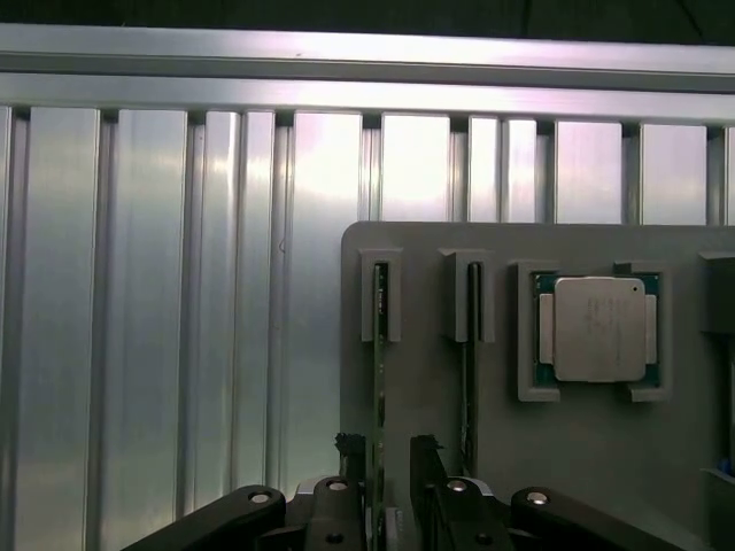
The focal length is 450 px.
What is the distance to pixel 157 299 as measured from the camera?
0.664 feet

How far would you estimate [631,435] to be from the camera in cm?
19.5

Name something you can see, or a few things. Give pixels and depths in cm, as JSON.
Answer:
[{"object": "grey holder", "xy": [436, 264], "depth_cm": 19.7}, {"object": "silver-capped processor", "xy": [596, 327], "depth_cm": 18.3}, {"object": "ram", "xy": [381, 343], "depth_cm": 18.0}, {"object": "ribbed metal desk", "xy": [172, 343], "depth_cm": 20.2}]

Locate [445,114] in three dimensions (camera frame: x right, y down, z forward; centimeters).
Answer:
(3.6, -7.7, 20.8)

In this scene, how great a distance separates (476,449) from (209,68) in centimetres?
20.1

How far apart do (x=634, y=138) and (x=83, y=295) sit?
0.264 metres

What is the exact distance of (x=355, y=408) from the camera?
7.71 inches

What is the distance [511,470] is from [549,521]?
4.22 inches

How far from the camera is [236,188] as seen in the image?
205 millimetres

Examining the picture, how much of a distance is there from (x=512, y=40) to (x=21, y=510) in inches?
12.15

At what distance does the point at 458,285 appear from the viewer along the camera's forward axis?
176mm

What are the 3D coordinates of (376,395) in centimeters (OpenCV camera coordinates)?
(0.4, 4.4, 17.3)

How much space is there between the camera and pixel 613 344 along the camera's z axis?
0.183 m

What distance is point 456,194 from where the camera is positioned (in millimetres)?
207

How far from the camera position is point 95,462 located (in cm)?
20.1
